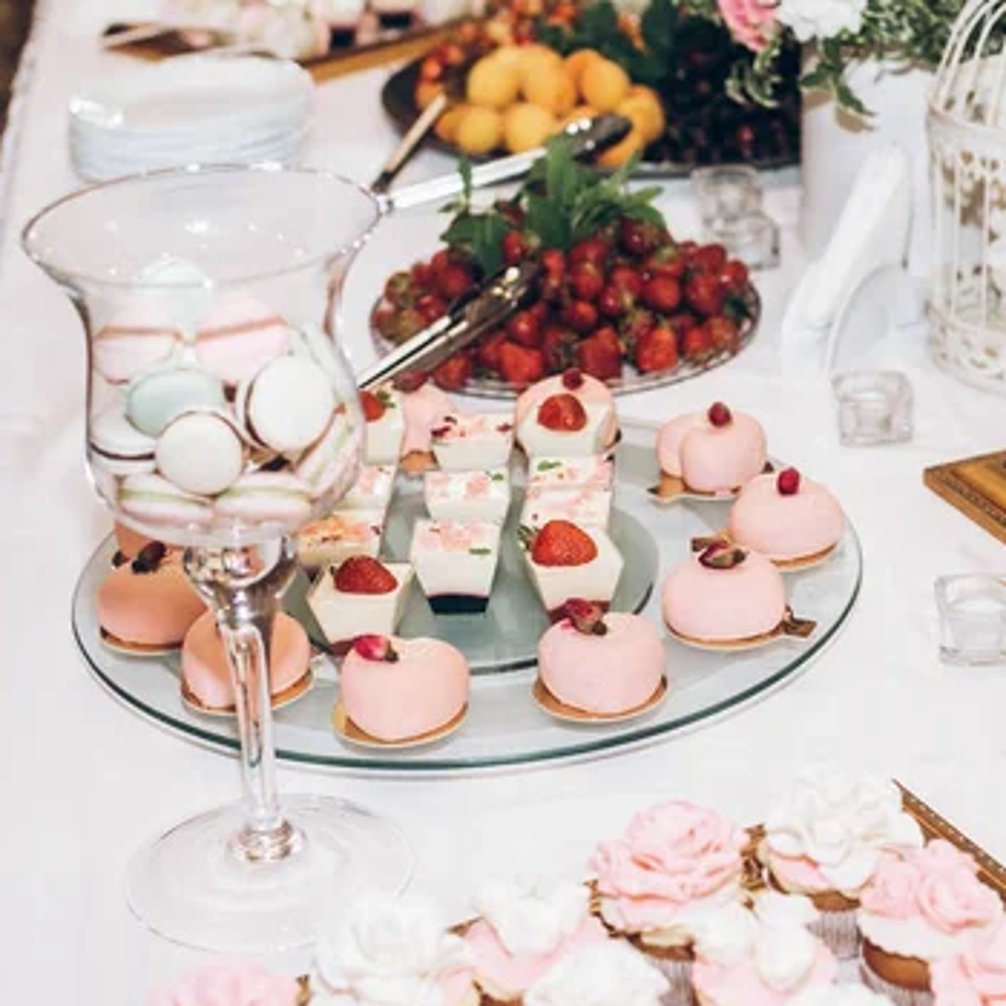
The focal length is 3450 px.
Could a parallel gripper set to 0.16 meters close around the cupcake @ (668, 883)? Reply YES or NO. YES
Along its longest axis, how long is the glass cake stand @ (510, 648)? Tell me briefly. Around 0.31 meters long.
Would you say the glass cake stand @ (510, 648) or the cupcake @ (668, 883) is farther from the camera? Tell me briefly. The glass cake stand is further.
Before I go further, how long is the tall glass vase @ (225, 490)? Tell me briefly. Around 0.28 meters long.
